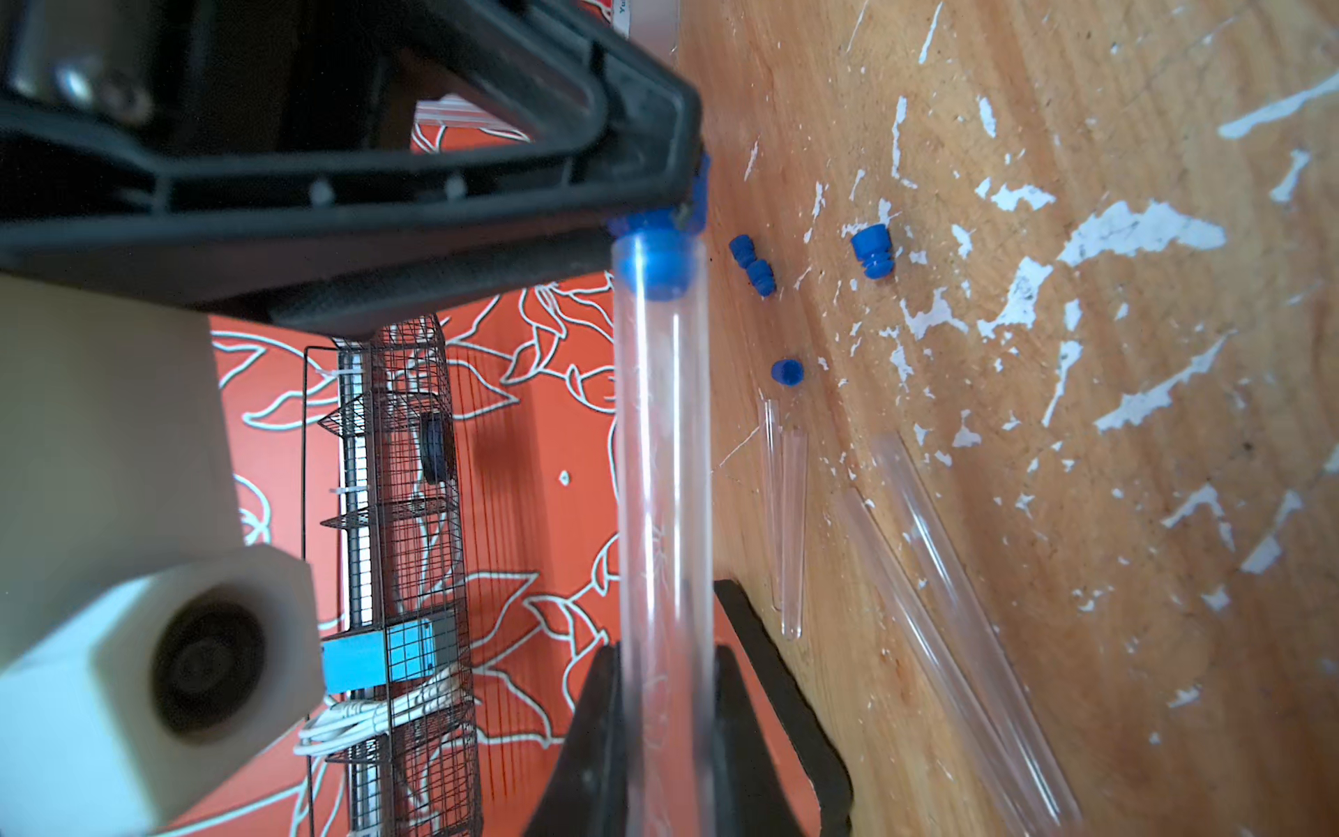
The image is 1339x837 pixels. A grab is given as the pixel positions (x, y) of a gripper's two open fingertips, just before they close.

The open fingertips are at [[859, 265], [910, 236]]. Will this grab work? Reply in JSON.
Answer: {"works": true}

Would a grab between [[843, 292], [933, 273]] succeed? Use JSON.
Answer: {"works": false, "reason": "slips"}

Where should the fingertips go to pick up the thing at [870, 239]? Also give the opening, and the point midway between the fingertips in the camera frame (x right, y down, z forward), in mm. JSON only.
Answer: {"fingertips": [[855, 271], [917, 229]], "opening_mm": 41, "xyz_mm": [96, -67, 219]}

